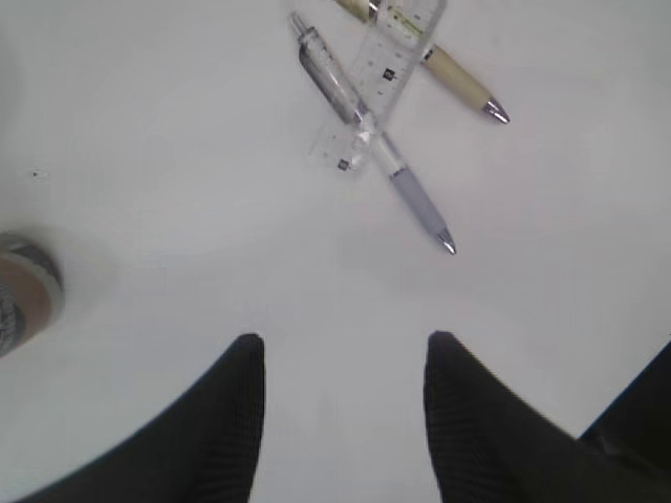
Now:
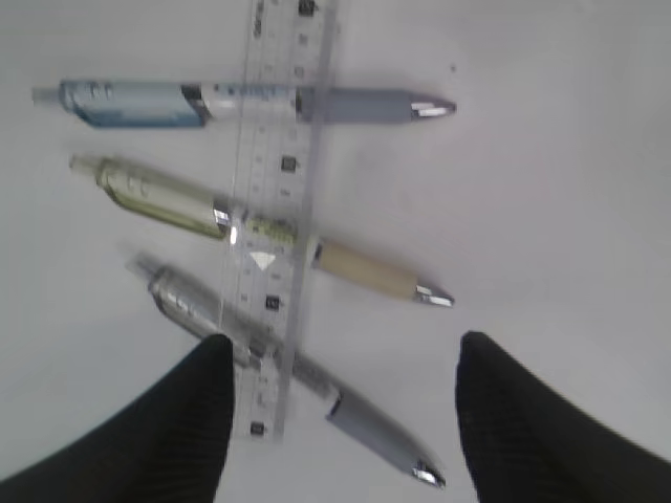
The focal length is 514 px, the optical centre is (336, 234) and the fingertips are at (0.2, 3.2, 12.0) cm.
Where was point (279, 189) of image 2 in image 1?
out of view
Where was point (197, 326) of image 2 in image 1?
[325, 76]
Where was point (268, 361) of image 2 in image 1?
[369, 119]
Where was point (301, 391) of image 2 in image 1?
[382, 149]
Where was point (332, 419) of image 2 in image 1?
[393, 180]
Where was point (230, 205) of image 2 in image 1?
out of view
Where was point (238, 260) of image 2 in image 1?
[376, 35]
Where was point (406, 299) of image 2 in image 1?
[477, 110]
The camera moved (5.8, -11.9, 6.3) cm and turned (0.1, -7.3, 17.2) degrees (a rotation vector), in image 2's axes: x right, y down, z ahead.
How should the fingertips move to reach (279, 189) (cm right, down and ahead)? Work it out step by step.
In image 1: out of view, so can't triangulate
Depth: about 19.4 cm
Right of the camera = (x - centre x) * depth / focal length = (279 - 336) * 19.4 / 514 = -2.2 cm
Down from the camera = (y - centre y) * depth / focal length = (189 - 234) * 19.4 / 514 = -1.7 cm
Offset = (right, down, depth) - fingertips = (-2.2, -1.7, 19.4) - (0.2, 3.2, 12.0) = (-2.4, -4.9, 7.4) cm
Between the fingers? no
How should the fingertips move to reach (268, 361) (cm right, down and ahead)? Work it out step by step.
In image 1: (369, 119)
Lens distortion: small
Corrected for the turn = (369, 119) rotated by (-0.1, 7.3, -17.2) degrees = (399, 104)
Parallax in y = 104 - 361 = -257 px
Pixels from centre = 104 - 234 = -130 px
Depth = (focal length * move down - pixels from centre * move ahead) / parallax = (514 * (-11.9) - (-130) * 6.3) / (-257) = (-6116.6 - (-819)) / (-257) = -5297.6 / (-257) = 20.6 cm
Right of the camera = (x - centre x) * depth / focal length = (268 - 336) * 20.6 / 514 = -2.7 cm
Down from the camera = (y - centre y) * depth / focal length = (361 - 234) * 20.6 / 514 = 5.1 cm
Offset = (right, down, depth) - fingertips = (-2.7, 5.1, 20.6) - (0.2, 3.2, 12.0) = (-2.9, 1.9, 8.6) cm
Between the fingers? no
